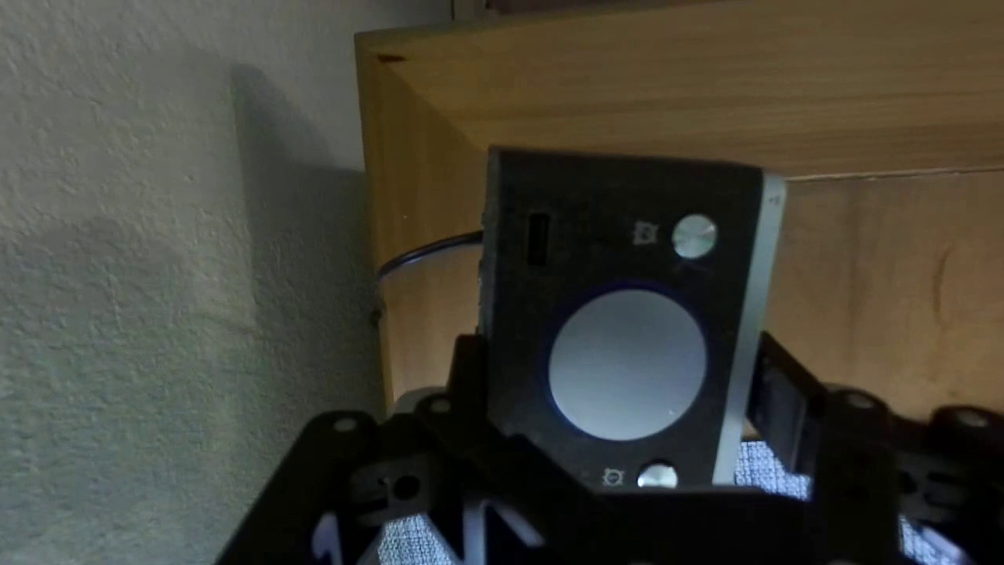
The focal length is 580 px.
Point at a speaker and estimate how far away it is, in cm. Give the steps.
Location: (627, 362)
Opposite edges: (479, 315), (759, 332)
Apparent size = √((759 - 479)² + (332 - 315)²) = 281 px
Actual size ≈ 6.9 cm
Depth = focal length × actual size / apparent size = 580 × 6.9 / 281 = 14.2 cm
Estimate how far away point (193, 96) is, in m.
0.281
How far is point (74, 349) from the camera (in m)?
0.217
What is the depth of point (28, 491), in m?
0.199
